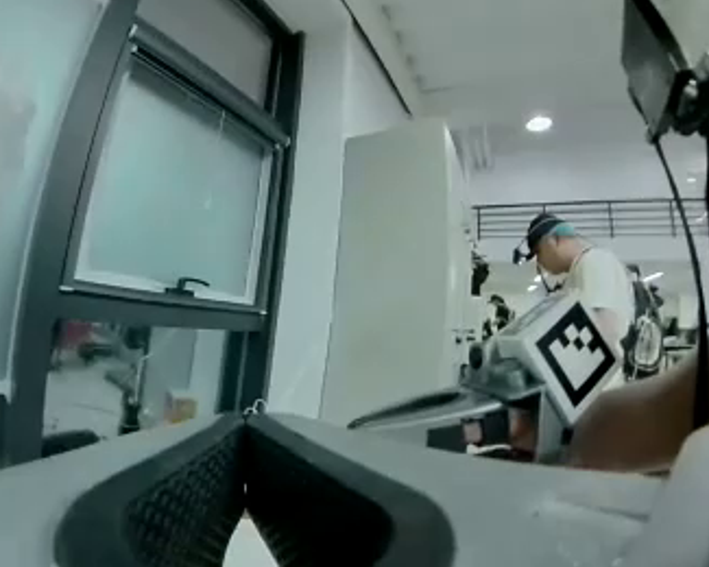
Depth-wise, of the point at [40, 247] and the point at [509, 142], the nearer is the point at [40, 247].
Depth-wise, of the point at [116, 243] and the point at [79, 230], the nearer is the point at [79, 230].
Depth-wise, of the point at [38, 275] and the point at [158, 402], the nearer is the point at [38, 275].
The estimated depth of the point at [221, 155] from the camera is 1.164 meters.
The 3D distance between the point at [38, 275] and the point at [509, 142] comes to 8.099 meters.
